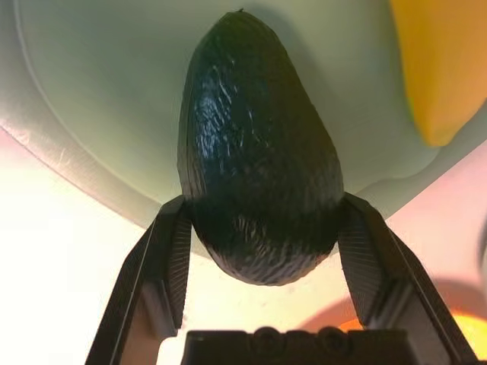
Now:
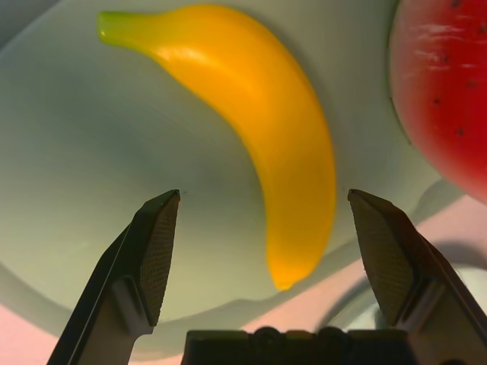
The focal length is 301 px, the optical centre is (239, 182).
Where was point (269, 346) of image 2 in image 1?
on the gripper
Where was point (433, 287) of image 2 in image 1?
on the gripper
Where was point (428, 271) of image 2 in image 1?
on the gripper
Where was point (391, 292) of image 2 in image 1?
on the gripper
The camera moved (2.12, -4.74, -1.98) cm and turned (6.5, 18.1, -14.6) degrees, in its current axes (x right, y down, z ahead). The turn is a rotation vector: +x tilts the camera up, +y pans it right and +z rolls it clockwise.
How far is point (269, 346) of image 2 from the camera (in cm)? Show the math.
Same point in image 1: it moves with the camera, so can't triangulate
Depth ≈ 6.0 cm
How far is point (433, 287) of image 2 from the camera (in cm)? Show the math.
Same point in image 1: it moves with the camera, so can't triangulate
Depth ≈ 7.6 cm
